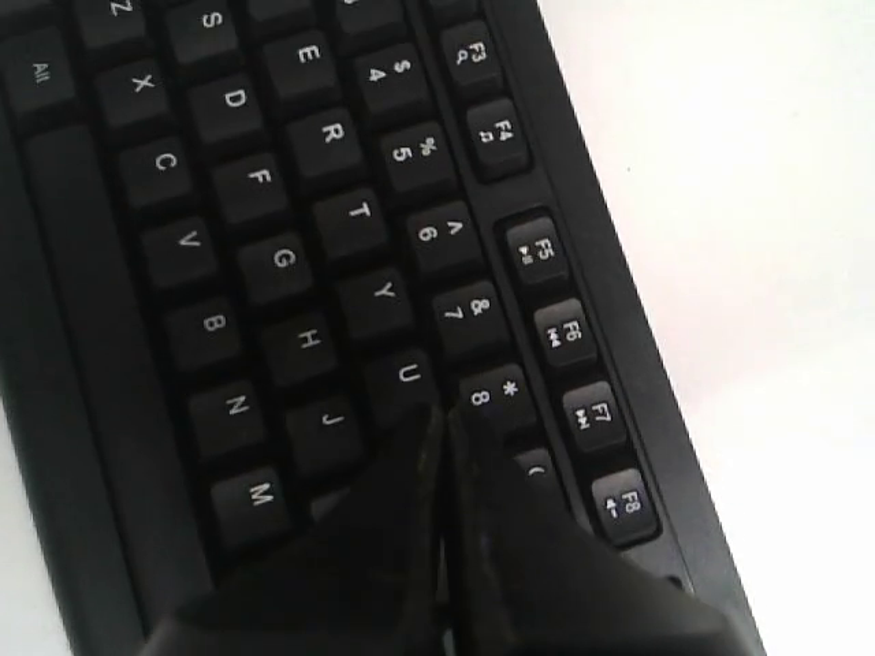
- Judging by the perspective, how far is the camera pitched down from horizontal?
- around 85 deg
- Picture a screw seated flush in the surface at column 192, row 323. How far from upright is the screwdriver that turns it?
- around 1 deg
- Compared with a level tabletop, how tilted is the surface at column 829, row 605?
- around 0 deg
